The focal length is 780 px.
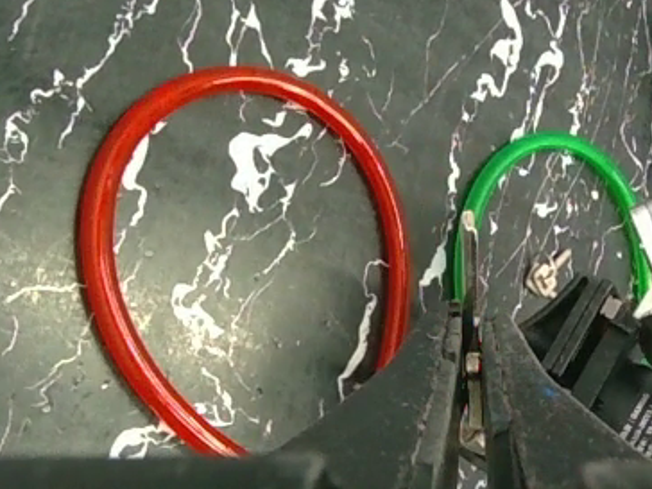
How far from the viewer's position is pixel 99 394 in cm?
36.4

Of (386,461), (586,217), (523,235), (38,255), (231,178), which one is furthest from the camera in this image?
(586,217)

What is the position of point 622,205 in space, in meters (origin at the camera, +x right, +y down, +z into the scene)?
(0.217, -0.029, 0.541)

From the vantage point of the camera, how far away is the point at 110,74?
379mm

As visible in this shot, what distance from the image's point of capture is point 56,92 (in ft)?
1.203

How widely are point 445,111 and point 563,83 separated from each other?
4.52 inches

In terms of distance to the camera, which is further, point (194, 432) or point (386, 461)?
point (194, 432)

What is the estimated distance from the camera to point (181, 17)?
1.305ft

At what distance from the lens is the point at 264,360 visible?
0.402 metres

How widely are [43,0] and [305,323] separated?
0.192m

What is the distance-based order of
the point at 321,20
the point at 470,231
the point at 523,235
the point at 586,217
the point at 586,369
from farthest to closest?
1. the point at 586,217
2. the point at 523,235
3. the point at 470,231
4. the point at 321,20
5. the point at 586,369

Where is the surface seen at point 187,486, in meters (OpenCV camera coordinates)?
(-0.006, 0.010, 0.035)

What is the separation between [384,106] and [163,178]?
0.446 ft

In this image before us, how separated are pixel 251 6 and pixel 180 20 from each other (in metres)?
0.040

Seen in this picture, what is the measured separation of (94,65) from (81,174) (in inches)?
2.00

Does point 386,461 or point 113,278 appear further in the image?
point 113,278

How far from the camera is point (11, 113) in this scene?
358 millimetres

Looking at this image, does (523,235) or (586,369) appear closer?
(586,369)

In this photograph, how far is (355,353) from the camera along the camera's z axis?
427mm

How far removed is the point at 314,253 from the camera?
421 mm

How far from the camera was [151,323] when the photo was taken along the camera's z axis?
37.8 centimetres

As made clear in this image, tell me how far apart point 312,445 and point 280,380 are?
0.323 metres

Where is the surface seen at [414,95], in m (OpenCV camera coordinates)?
(0.054, -0.089, 0.462)
